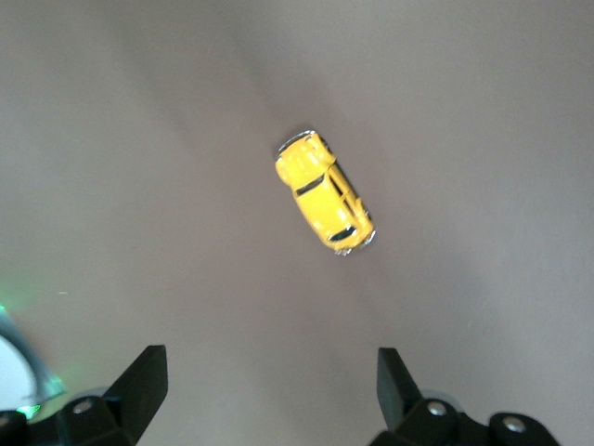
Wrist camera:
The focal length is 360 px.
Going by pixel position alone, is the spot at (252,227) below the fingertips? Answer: no
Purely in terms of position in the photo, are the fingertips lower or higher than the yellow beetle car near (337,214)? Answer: lower
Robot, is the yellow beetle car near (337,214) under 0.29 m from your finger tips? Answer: yes
